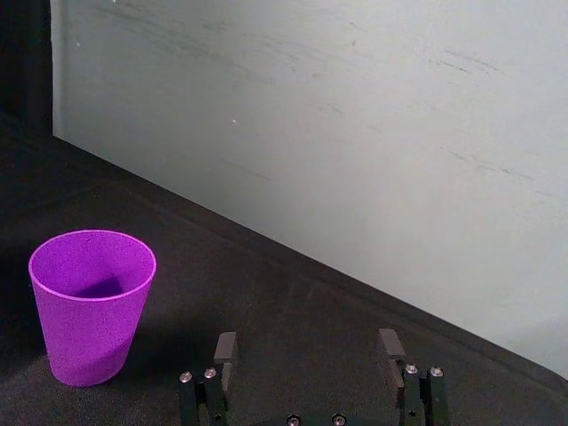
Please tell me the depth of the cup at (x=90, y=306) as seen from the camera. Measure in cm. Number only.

17.7

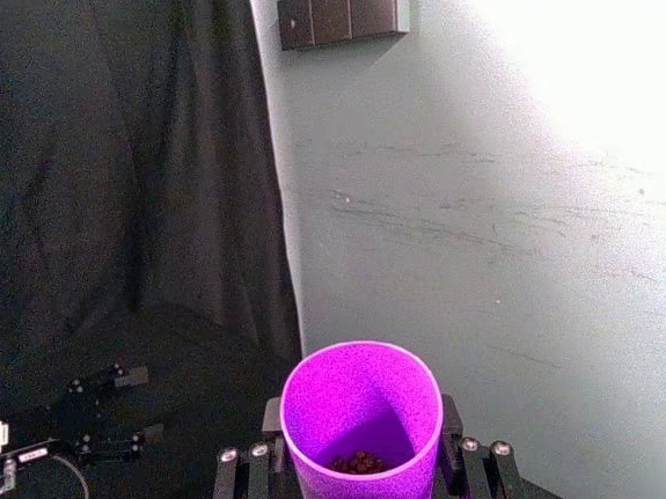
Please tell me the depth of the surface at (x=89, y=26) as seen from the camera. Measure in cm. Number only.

75.2

